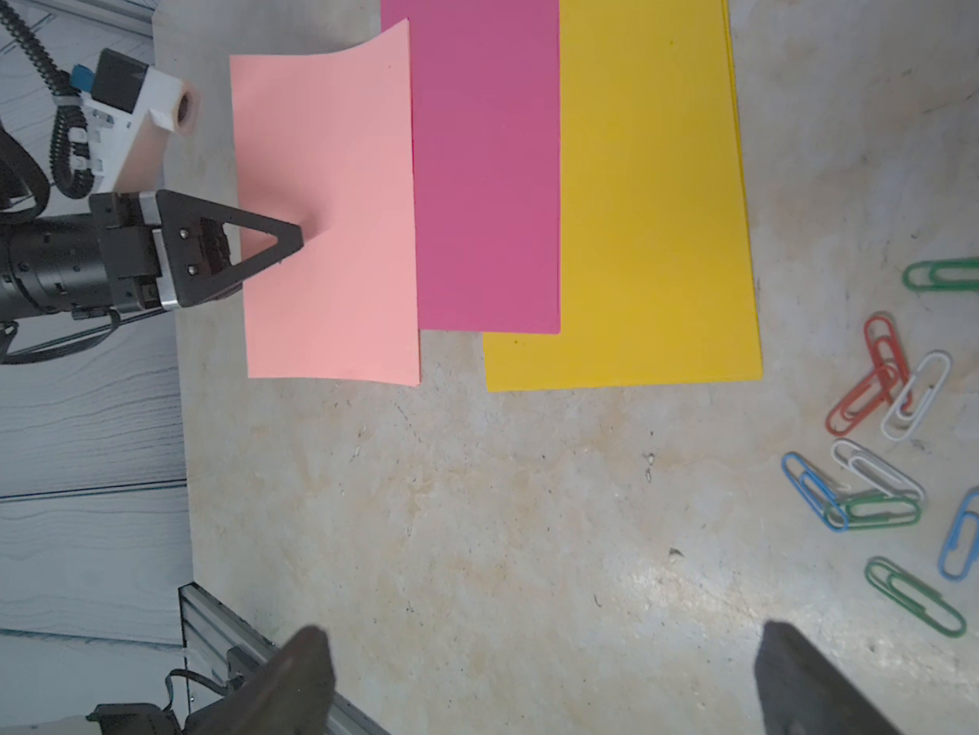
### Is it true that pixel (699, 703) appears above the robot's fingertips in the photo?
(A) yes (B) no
(B)

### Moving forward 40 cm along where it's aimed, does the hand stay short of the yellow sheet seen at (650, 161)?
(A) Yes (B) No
(B)

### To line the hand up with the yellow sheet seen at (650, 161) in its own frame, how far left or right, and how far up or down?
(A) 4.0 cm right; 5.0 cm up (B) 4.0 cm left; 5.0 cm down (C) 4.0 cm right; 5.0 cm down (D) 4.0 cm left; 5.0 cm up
(A)

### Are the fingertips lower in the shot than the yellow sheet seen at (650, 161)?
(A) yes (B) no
(A)

